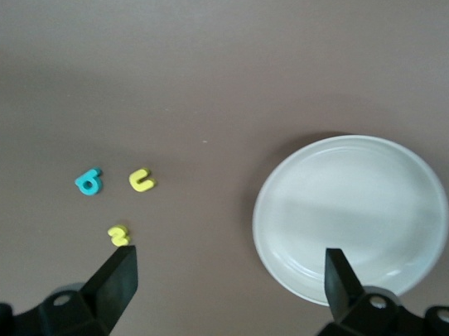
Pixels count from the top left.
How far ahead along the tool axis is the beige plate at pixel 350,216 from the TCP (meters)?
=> 0.185
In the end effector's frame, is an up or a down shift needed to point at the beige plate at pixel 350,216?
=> down
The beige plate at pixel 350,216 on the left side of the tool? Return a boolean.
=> false
